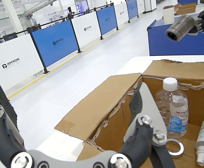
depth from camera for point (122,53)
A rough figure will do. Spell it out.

Three hundred sixteen centimetres.

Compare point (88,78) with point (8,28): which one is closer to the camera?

Point (88,78).

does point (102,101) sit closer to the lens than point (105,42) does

Yes.

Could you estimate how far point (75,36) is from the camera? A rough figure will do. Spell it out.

Three hundred sixty-two centimetres.

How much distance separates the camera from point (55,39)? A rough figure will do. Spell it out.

Three hundred thirteen centimetres.

